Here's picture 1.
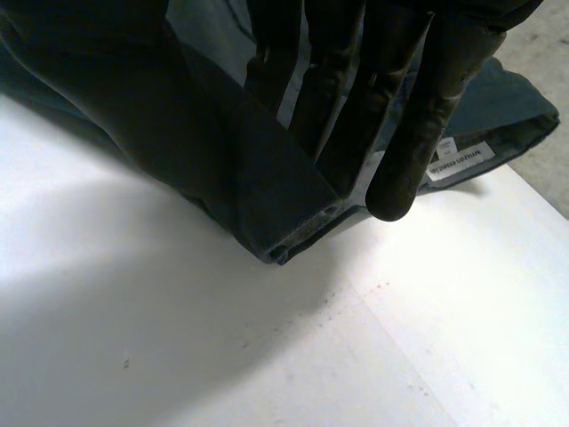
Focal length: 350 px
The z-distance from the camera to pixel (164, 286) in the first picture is 11.4 cm.
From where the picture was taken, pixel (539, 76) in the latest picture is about 52.9 cm away.
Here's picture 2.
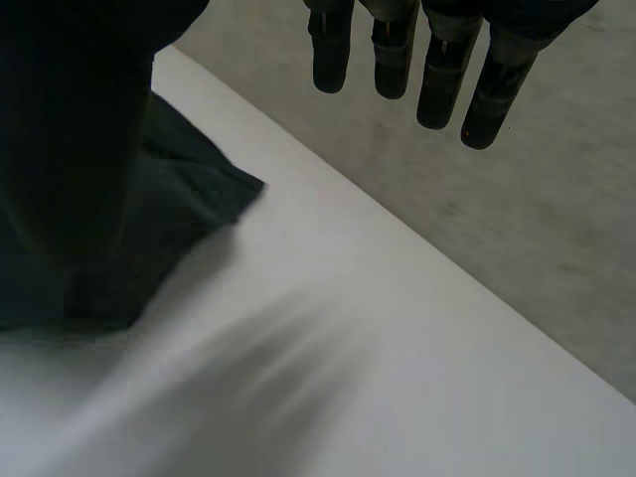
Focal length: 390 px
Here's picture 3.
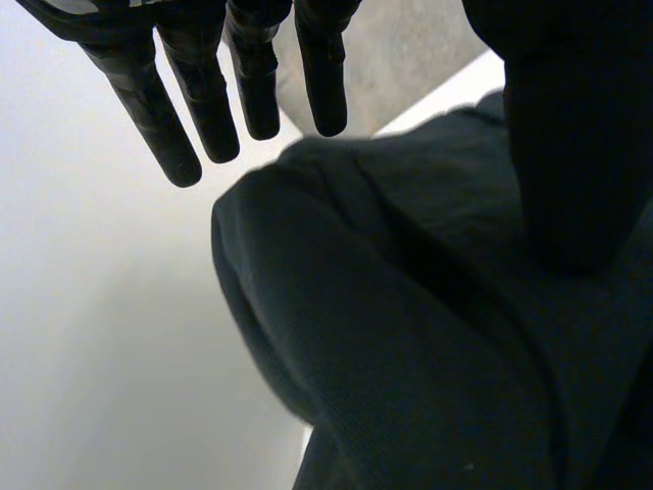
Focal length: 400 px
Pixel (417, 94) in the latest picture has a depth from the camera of 55.0 cm.
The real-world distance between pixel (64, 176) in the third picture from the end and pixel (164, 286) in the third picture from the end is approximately 5.4 cm.
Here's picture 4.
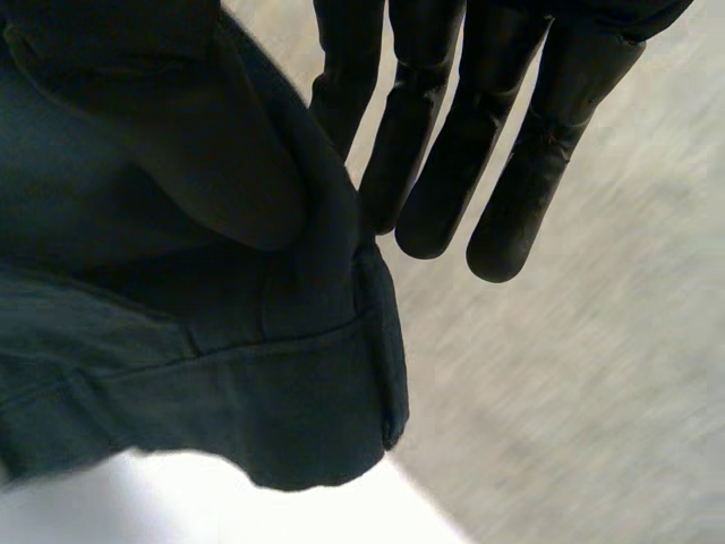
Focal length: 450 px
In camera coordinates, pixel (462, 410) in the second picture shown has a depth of 35.5 cm.
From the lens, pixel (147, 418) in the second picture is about 21.8 cm away.
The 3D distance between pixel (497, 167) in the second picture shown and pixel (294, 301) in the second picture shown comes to 44.8 cm.
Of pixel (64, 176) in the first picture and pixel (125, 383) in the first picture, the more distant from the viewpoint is pixel (64, 176) in the first picture.
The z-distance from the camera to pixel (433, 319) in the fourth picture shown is 69.7 cm.
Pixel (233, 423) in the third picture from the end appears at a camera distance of 23.5 cm.
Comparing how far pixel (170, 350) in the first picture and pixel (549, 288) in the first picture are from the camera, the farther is pixel (549, 288) in the first picture.
